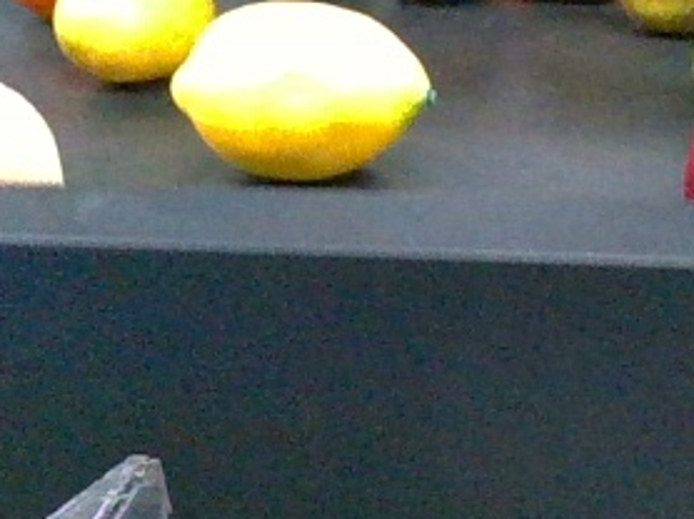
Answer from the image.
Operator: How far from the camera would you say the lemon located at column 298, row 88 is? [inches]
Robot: 13.8
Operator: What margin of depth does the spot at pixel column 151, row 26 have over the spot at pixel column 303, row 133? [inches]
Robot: 4.4
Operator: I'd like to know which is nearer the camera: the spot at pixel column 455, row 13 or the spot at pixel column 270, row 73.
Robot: spot at pixel column 270, row 73
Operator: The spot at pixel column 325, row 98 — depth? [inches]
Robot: 13.8
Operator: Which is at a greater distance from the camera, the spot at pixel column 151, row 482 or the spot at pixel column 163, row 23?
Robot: spot at pixel column 163, row 23
